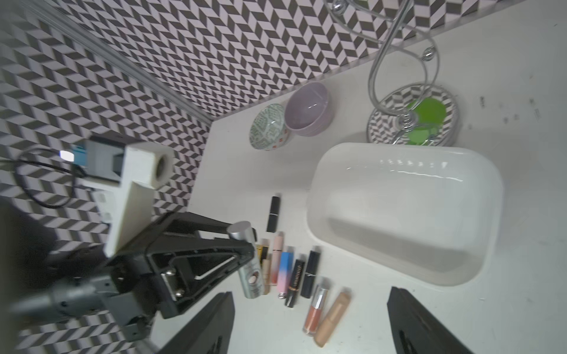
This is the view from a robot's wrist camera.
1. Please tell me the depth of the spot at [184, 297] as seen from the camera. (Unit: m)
0.160 m
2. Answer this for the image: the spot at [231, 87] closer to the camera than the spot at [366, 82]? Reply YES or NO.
NO
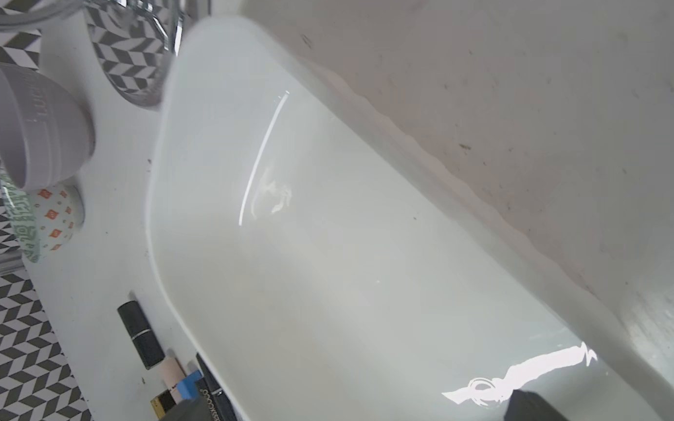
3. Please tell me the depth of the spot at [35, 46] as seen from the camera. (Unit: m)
0.418 m
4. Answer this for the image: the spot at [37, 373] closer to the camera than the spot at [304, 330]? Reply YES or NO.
NO
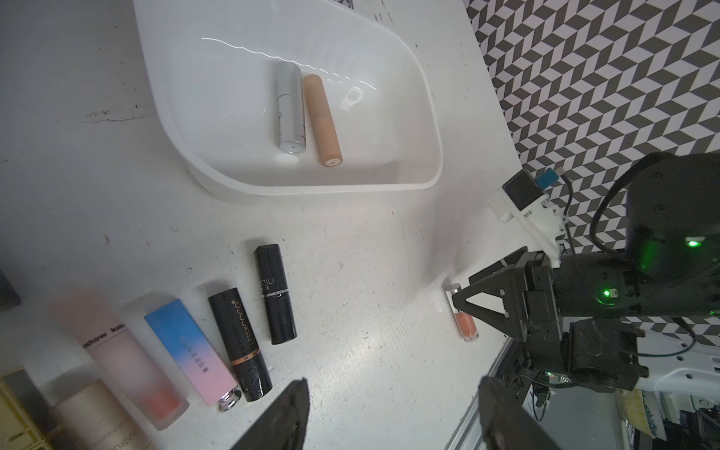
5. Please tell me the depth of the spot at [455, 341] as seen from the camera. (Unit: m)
0.355 m
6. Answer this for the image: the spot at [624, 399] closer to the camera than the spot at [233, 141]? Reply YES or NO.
NO
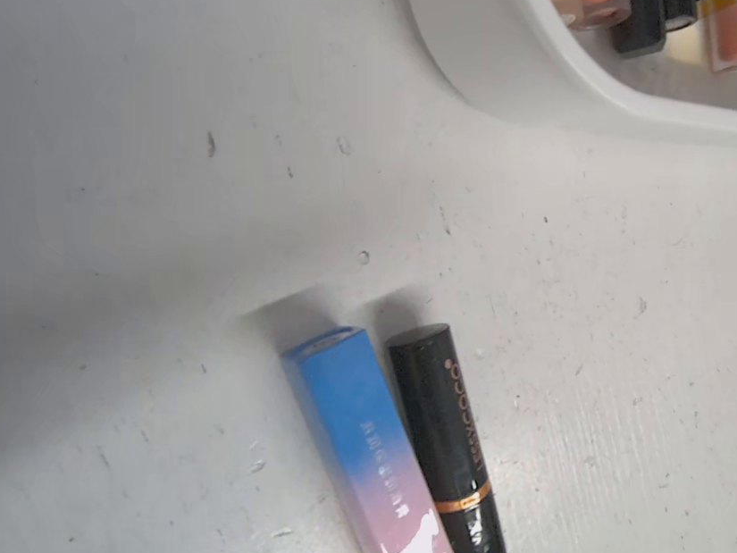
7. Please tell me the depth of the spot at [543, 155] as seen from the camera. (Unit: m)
0.216 m
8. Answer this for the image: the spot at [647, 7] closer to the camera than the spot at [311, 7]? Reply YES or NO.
NO
